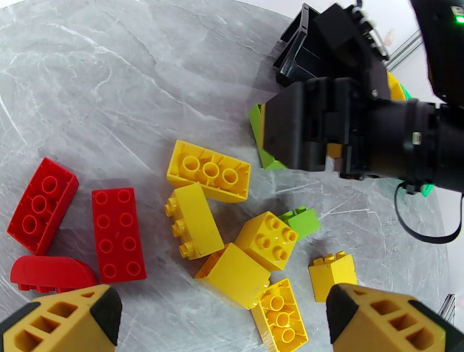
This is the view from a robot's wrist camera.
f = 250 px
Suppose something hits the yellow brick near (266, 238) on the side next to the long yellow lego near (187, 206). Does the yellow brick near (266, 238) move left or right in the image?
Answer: Right.
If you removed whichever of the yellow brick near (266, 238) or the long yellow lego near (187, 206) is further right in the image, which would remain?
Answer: The long yellow lego.
